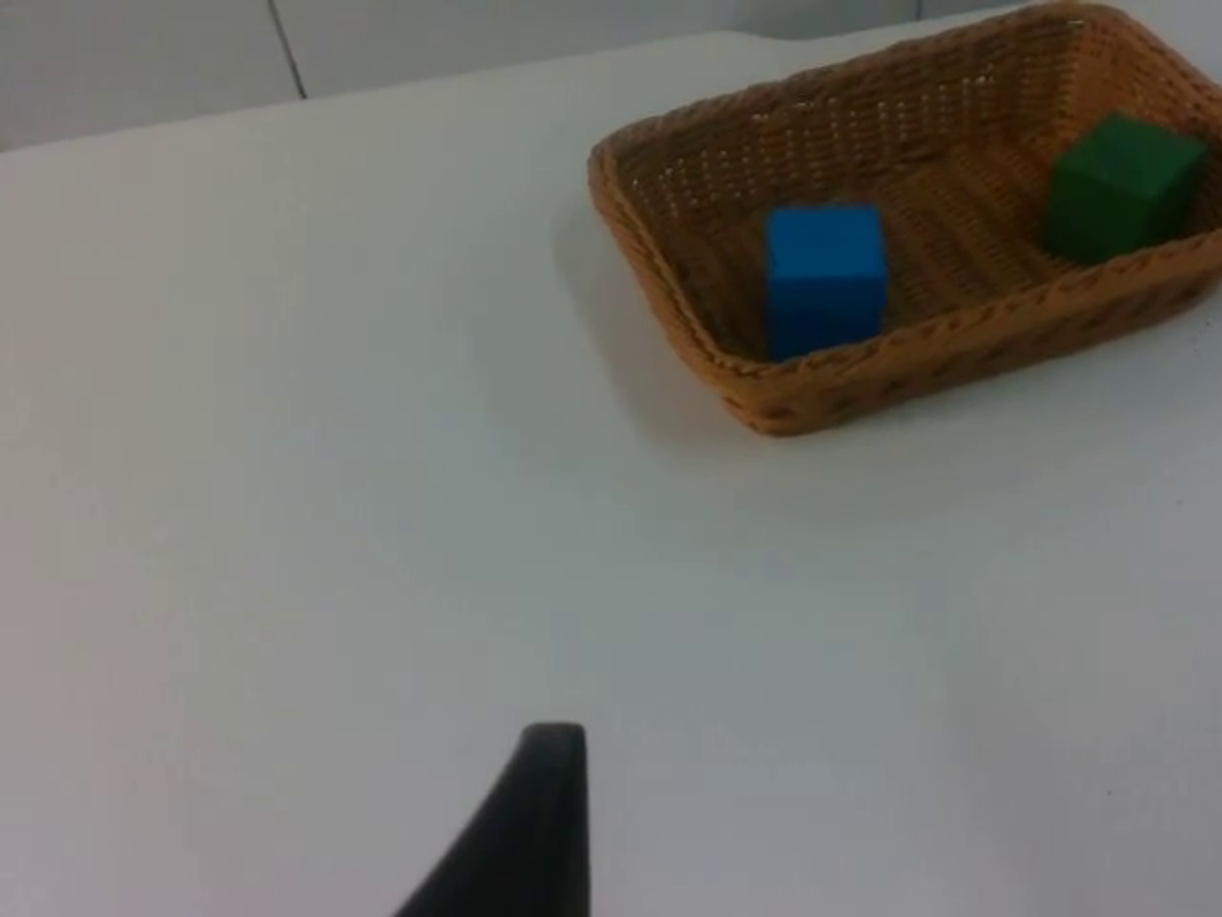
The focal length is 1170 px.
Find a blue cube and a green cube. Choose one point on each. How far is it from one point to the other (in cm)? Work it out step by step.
Blue cube: pixel (827, 277), depth ≈ 49.7 cm
Green cube: pixel (1123, 180), depth ≈ 51.8 cm
Gap in the image plane ≈ 14.0 cm
Depth gap = 51.8 − 49.7 = 2.1 cm
Total distance = √(gap in the image plane² + depth gap²) = √(14.0² + 2.1²) = 14.2 cm
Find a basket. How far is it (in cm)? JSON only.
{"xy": [900, 373], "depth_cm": 49.3}
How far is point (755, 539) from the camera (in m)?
0.488
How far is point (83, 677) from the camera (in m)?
0.470
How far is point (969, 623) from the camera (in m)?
0.455
